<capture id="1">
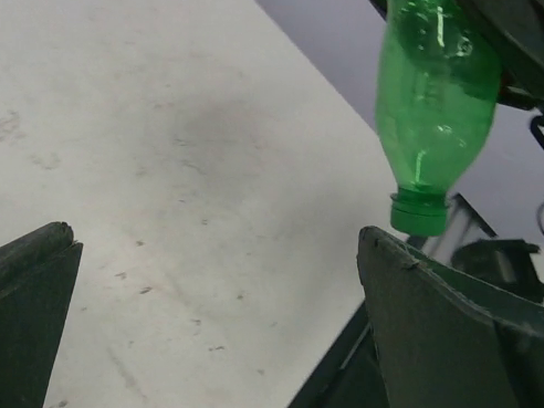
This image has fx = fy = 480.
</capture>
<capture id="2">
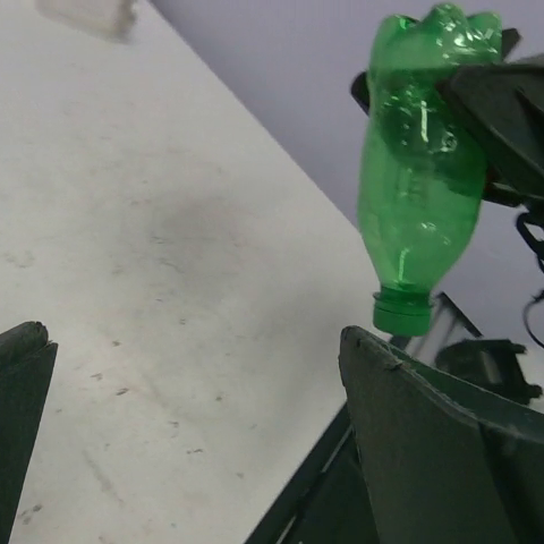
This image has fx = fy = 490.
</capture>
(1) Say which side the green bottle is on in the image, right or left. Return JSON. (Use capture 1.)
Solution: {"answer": "right"}
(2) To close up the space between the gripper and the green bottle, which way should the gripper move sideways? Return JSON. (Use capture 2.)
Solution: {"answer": "right"}
